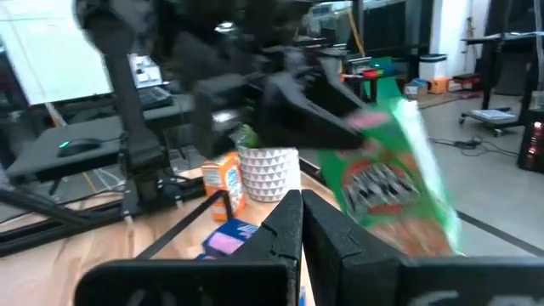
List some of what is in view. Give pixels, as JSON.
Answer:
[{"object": "green box", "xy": [391, 182]}]

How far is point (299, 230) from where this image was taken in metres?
0.072

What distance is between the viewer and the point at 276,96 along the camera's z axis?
0.200 meters

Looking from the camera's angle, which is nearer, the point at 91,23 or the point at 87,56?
the point at 91,23

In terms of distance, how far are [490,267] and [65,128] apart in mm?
1491

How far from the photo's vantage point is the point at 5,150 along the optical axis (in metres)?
2.816

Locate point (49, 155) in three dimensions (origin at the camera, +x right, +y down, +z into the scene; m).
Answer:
(-0.733, 0.006, 0.878)

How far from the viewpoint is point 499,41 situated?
330.6 centimetres

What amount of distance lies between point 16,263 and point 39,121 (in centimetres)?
312.1

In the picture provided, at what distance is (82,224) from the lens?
1.860 ft

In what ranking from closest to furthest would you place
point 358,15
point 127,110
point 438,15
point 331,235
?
point 331,235 → point 127,110 → point 358,15 → point 438,15

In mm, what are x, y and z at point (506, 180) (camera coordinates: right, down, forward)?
(1795, 210, 2154)

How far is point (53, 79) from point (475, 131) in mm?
4563

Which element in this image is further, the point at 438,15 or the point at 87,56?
the point at 438,15

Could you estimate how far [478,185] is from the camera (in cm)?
213.1

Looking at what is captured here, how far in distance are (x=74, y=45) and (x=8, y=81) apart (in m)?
0.682

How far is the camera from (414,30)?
446.1 cm

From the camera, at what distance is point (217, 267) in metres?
0.035
